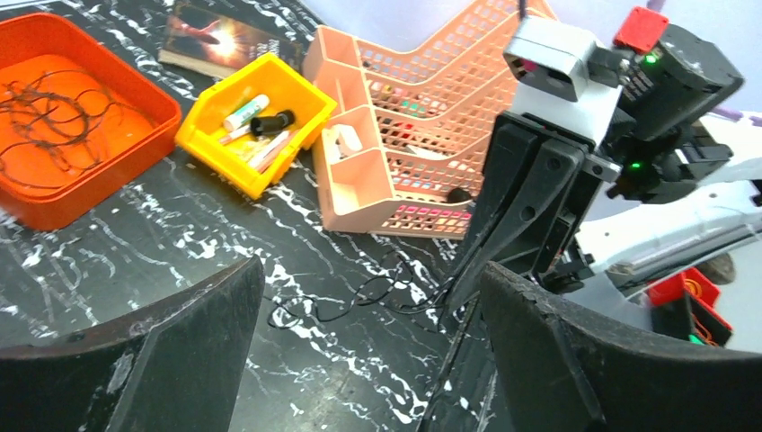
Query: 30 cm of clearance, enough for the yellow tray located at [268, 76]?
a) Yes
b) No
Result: a)
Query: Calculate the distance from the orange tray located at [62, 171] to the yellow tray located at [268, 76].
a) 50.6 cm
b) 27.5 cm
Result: b)
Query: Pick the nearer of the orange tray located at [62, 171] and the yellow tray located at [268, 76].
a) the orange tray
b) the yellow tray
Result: a)
